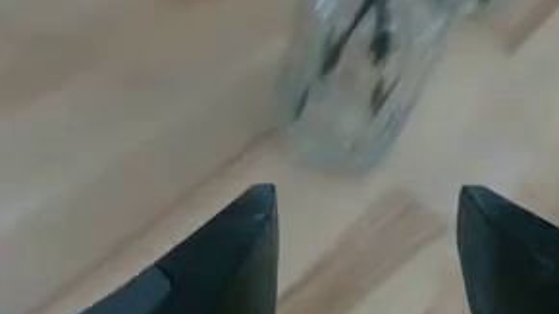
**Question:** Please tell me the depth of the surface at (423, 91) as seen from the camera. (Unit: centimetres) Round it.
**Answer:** 31 centimetres.

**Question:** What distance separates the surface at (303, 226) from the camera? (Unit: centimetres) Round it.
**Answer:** 25 centimetres.

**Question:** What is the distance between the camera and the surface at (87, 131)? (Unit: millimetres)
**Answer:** 264 millimetres.

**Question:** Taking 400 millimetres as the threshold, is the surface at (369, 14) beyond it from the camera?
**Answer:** No.

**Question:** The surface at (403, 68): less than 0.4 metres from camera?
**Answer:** Yes.

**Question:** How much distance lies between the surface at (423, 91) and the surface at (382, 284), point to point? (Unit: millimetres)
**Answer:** 113 millimetres.

